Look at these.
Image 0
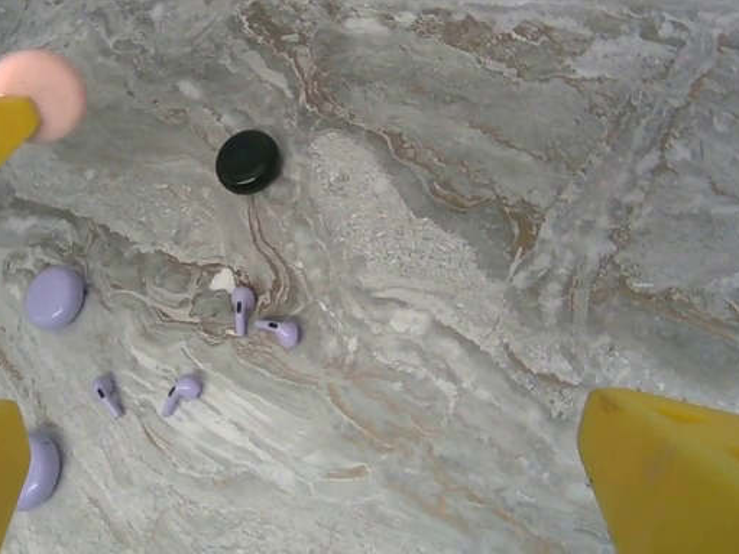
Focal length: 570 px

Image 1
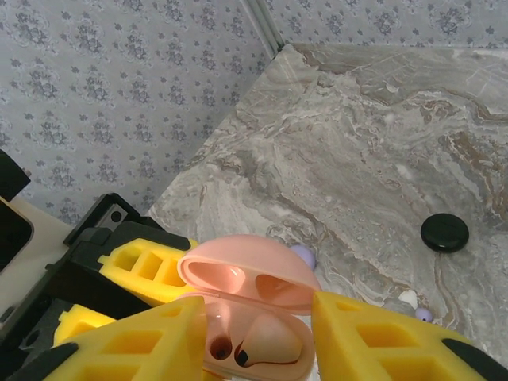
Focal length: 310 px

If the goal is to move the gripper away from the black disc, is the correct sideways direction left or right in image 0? right
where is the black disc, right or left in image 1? right
